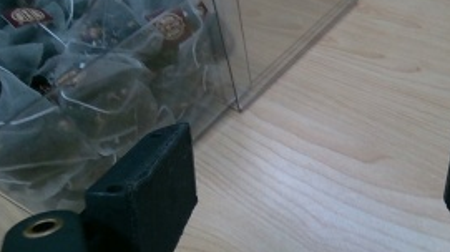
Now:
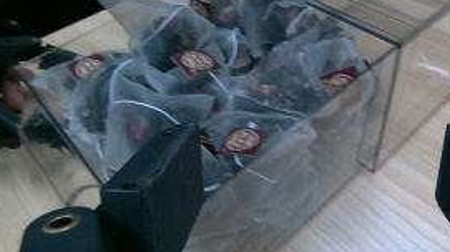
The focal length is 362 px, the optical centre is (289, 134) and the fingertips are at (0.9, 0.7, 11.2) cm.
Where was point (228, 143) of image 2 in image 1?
[57, 82]
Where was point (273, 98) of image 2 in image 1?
[99, 39]
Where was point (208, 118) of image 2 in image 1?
[41, 65]
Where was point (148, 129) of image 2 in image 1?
out of view
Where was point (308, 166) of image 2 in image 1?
[151, 101]
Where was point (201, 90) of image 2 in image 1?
[33, 40]
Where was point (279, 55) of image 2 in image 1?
out of view
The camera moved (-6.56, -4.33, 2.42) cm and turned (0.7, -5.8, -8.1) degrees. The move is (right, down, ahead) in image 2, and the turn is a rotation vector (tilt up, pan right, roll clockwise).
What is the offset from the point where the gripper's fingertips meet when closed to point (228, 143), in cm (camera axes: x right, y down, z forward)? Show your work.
Same point in image 1: (57, 82)
Lens distortion: small
Corrected for the turn = (57, 82) rotated by (-0.7, 5.8, 8.1) degrees = (115, 61)
Disparity in x = 115 − 228 = -113 px
Pixels from centre = 115 − 289 = -174 px
Depth = (focal length × move right − pixels from centre × move ahead) / disparity = (362 × (-6.56) − (-174) × 2.42) / (-113) = (-2374.72 − (-421.08)) / (-113) = -1953.64 / (-113) = 17.3 cm
Right of the camera = (x − centre x) × depth / focal length = (228 − 289) × 17.3 / 362 = -2.9 cm
Down from the camera = (y − centre y) × depth / focal length = (143 − 134) × 17.3 / 362 = 0.4 cm
Offset = (right, down, depth) − fingertips = (-2.9, 0.4, 17.3) − (0.9, 0.7, 11.2) = (-3.8, -0.3, 6.1) cm
Is that point where the fingertips would close? no
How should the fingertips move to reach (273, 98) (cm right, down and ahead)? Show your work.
Same point in image 1: (99, 39)
Lens distortion: small
Corrected for the turn = (99, 39) rotated by (-0.7, 5.8, 8.1) degrees = (158, 26)
Disparity in x = 158 − 273 = -115 px
Pixels from centre = 158 − 289 = -131 px
Depth = (focal length × move right − pixels from centre × move ahead) / disparity = (362 × (-6.56) − (-131) × 2.42) / (-115) = (-2374.72 − (-317.02)) / (-115) = -2057.7 / (-115) = 17.9 cm
Right of the camera = (x − centre x) × depth / focal length = (273 − 289) × 17.9 / 362 = -0.8 cm
Down from the camera = (y − centre y) × depth / focal length = (98 − 134) × 17.9 / 362 = -1.8 cm
Offset = (right, down, depth) − fingertips = (-0.8, -1.8, 17.9) − (0.9, 0.7, 11.2) = (-1.7, -2.5, 6.7) cm
Is that point where the fingertips would close? no
